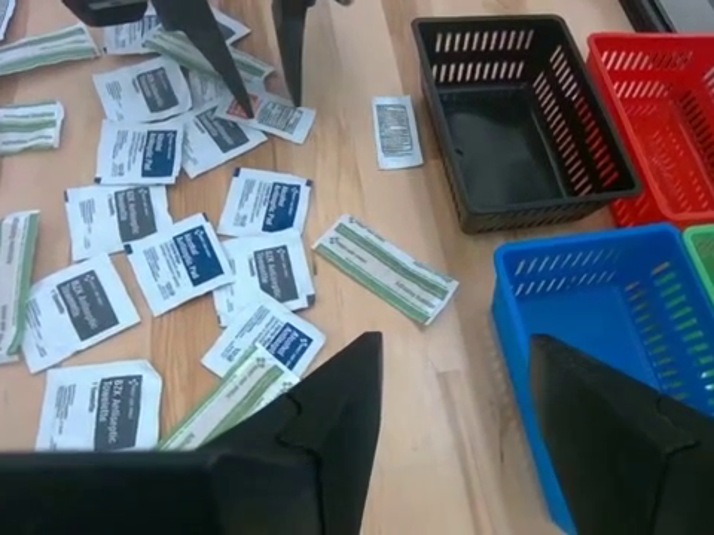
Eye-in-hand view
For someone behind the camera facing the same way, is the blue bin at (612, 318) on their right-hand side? yes
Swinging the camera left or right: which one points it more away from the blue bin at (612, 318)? left
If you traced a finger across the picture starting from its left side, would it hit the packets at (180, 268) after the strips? no
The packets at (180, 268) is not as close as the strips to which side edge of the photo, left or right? right
